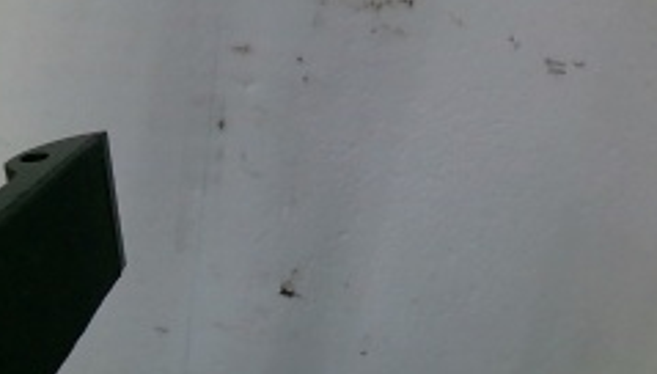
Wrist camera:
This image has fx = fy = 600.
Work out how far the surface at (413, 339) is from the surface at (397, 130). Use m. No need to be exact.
~0.09 m
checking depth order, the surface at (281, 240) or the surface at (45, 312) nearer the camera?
The surface at (45, 312)
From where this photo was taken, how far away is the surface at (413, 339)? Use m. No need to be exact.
~0.26 m
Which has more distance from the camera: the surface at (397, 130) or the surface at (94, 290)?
The surface at (397, 130)
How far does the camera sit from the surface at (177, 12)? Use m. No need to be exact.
~0.24 m
